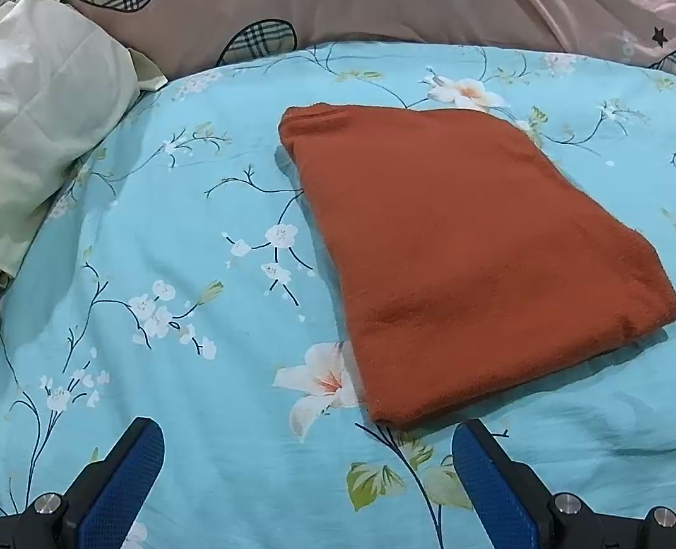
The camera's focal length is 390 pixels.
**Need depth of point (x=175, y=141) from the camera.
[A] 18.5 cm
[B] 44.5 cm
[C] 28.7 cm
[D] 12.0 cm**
B

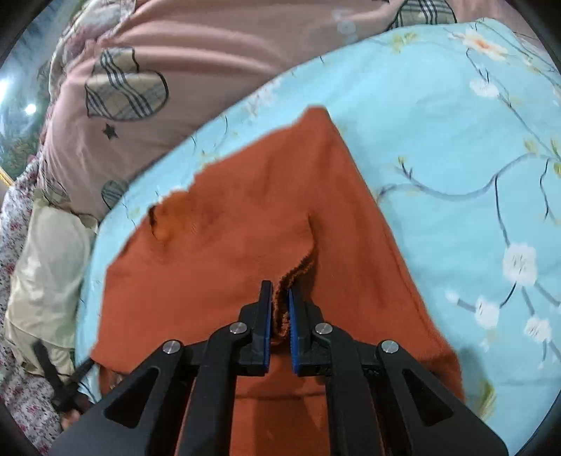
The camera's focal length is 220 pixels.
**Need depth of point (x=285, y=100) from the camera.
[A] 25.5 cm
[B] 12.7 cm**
A

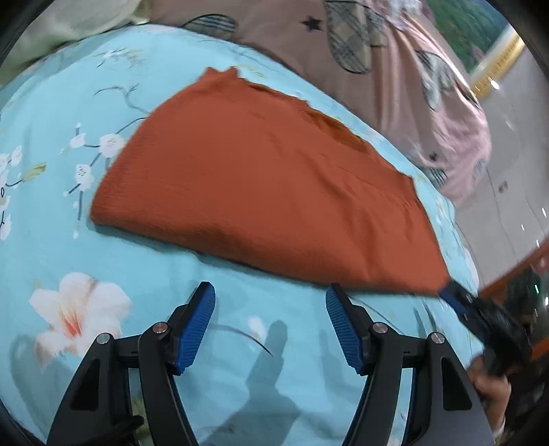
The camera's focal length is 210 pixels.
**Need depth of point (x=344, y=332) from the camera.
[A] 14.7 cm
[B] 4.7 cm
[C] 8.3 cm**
C

